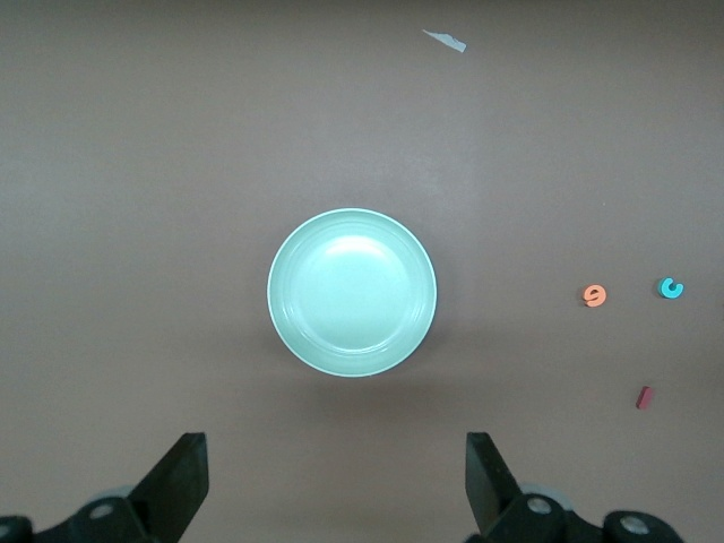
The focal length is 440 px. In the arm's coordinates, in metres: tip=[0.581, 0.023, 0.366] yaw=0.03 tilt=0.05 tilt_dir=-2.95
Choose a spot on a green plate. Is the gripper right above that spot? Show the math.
Green plate: at (352, 292)
Going straight down, the gripper lands at: (373, 298)
Offset right in the picture: about -0.026 m
Offset up in the picture: about 0.007 m
Picture right, in the arm's axes = (cos(yaw), sin(yaw)) = (cos(0.03), sin(0.03)) = (1.000, 0.030)
Picture up, in the arm's axes = (-sin(yaw), cos(yaw)) = (-0.030, 1.000)
Move = offset right * picture right + offset up * picture up = -0.026 * (1.000, 0.030) + 0.007 * (-0.030, 1.000) = (-0.026, 0.006) m
Goal = tip + move = (0.581, 0.023) + (-0.026, 0.006) = (0.555, 0.029) m
Distance to move = sqrt((-0.026)^2 + 0.006^2) = 0.027 m
Lined up (within 0.02 m)? 0.027 >= 0.02, so no
